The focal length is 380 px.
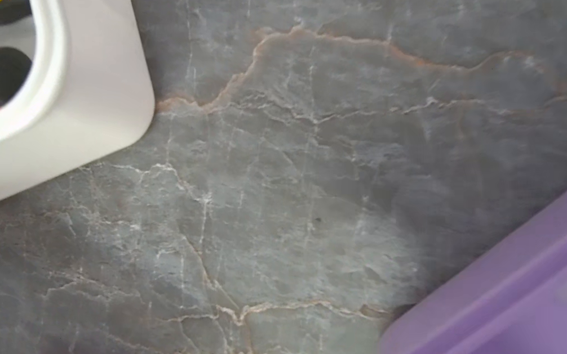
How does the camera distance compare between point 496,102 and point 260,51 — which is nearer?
point 496,102

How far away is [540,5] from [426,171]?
0.078 m

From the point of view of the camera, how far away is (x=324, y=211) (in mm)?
167

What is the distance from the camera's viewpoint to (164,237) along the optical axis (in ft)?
0.601

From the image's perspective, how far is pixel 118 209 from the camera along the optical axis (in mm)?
190

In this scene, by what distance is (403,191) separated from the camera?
0.161m

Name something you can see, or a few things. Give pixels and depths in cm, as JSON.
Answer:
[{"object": "worktop", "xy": [297, 119], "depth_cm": 17.4}]

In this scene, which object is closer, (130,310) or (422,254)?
(422,254)

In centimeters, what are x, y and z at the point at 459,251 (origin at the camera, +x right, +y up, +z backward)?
(7.1, -2.8, -15.3)

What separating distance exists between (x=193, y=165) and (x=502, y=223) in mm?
137

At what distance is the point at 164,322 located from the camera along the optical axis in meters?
0.179

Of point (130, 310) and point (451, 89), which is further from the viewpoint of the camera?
point (130, 310)

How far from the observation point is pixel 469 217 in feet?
0.505

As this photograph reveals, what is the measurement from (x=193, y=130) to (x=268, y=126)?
0.038 meters

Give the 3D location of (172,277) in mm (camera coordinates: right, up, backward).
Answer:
(-53, -45, -180)

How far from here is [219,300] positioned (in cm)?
17.4

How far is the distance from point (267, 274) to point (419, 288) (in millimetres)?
65

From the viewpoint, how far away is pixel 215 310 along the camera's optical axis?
0.570 feet
